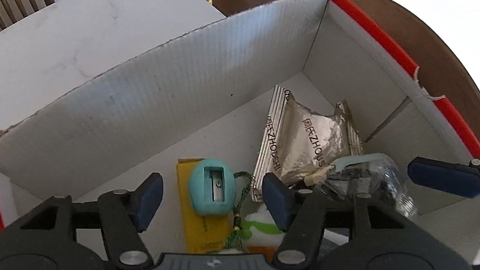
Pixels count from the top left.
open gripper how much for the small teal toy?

About 3 centimeters.

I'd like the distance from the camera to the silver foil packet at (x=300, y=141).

About 19 centimeters.

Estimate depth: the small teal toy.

About 17 centimeters.

